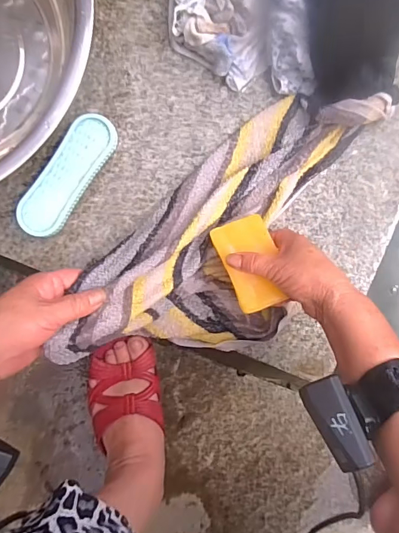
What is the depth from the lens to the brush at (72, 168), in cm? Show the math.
Edges: (106, 117), (27, 234)
Physical span parallel to the image plane ≈ 16.4 cm
Span in pixels = √((106 - 27)² + (234 - 117)²) = 141 px
Focal length ≈ 400 px
Depth = focal length · physical span / span in pixels = 400 · 16.4 / 141 = 46.5 cm
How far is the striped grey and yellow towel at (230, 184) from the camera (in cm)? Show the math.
Edges: (68, 364), (354, 99)
Physical span parallel to the image plane ≈ 44.1 cm
Span in pixels = √((354 - 68)² + (364 - 99)²) = 390 px
Depth = focal length · physical span / span in pixels = 400 · 44.1 / 390 = 45.2 cm
